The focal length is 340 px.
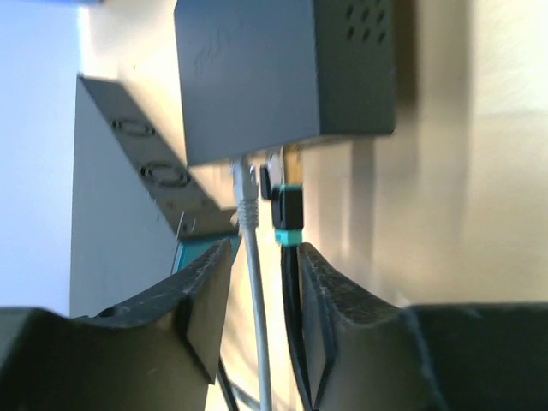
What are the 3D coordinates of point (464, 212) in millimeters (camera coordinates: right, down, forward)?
(65, 1, 115)

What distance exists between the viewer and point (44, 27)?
1.610 ft

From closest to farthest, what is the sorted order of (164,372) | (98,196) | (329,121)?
(164,372) → (329,121) → (98,196)

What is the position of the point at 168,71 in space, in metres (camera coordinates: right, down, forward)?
(-0.093, -0.120, 0.287)

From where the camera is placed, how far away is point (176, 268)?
203mm

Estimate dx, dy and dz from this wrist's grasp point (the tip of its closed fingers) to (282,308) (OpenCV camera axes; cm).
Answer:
(0.9, 4.1, 4.6)

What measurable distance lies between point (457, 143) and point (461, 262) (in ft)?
0.136

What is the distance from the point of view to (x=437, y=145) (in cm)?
12.0

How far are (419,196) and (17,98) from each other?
1.905 ft

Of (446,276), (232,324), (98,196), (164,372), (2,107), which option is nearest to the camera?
(164,372)

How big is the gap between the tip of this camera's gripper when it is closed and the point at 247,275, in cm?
7.7

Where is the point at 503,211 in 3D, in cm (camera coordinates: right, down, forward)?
(7.3, 0.0, 10.6)

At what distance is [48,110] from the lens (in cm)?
50.8

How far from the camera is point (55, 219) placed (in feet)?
1.761

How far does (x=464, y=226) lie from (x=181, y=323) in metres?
0.097

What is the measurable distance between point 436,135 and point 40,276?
0.618 m

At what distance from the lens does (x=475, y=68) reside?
10.8 centimetres

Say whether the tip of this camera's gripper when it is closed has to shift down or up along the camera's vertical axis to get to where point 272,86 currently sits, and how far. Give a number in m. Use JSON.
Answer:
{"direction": "up", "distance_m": 0.057}

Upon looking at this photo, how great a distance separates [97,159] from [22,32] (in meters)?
0.318

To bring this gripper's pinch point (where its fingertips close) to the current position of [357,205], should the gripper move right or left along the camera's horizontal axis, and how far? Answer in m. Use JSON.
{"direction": "right", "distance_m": 0.042}

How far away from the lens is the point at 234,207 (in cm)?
22.5

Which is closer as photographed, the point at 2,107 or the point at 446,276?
the point at 446,276

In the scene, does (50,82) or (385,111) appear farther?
(50,82)

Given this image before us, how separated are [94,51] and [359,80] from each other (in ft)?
1.627

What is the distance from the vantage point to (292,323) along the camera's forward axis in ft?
0.431

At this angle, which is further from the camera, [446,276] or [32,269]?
[32,269]

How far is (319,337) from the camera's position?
7.7 cm
